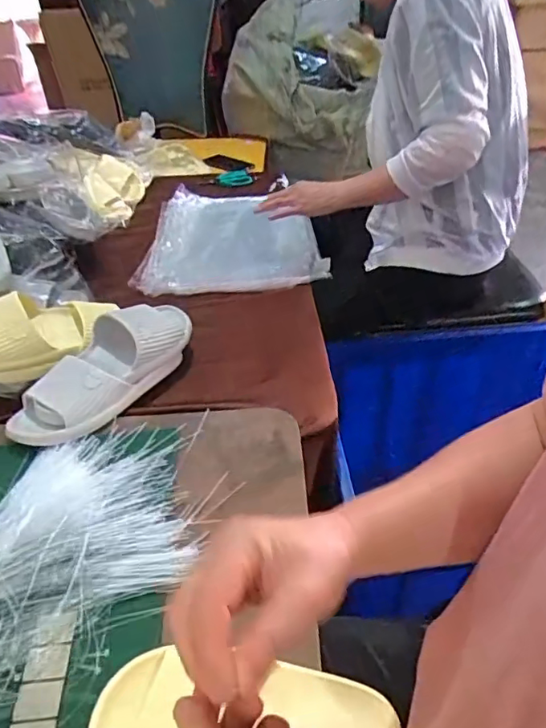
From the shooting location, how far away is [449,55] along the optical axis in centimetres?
86.0

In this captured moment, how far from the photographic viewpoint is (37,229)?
34.31 inches

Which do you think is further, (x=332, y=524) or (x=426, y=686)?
(x=426, y=686)

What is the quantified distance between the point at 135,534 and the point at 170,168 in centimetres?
119.4

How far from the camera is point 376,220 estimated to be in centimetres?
106.8

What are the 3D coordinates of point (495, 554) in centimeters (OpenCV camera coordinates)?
(14.7, 12.6, 33.9)

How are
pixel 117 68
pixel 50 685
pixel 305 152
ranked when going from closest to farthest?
pixel 50 685 → pixel 305 152 → pixel 117 68

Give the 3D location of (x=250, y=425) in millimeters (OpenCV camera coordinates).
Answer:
(-29, 83, 700)

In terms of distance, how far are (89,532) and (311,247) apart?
0.707 meters

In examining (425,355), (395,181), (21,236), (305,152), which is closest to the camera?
(21,236)

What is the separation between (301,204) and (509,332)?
503 millimetres

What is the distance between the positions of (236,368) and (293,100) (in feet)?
4.194

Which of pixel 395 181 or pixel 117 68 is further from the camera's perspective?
pixel 117 68

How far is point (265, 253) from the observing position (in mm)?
1088

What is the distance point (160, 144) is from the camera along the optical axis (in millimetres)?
1687

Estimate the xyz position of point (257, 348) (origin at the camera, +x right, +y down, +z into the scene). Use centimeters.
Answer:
(-2.6, -2.5, 88.7)

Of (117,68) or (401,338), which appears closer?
(401,338)

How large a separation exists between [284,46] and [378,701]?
2.050 metres

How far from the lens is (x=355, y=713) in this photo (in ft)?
1.378

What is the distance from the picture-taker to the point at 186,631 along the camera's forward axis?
10.22 inches

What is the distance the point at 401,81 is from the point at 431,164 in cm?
20.6

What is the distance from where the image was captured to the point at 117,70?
207.2 centimetres

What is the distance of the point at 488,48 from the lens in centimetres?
90.5
